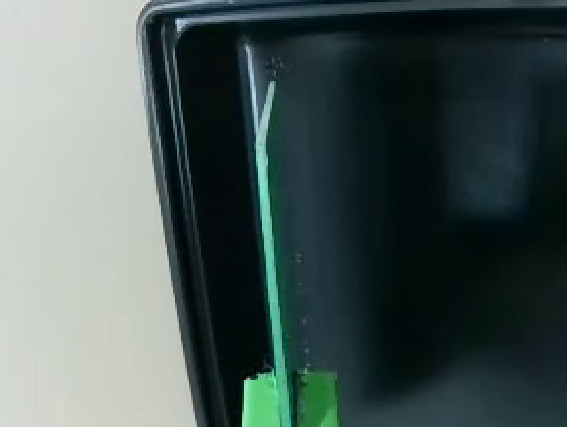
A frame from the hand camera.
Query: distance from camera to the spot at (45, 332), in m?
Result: ~0.30 m.
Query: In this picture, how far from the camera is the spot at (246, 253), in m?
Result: ~0.21 m.
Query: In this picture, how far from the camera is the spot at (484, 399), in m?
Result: ~0.20 m.
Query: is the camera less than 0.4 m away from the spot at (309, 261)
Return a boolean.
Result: True
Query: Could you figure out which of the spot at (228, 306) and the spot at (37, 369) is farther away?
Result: The spot at (37, 369).
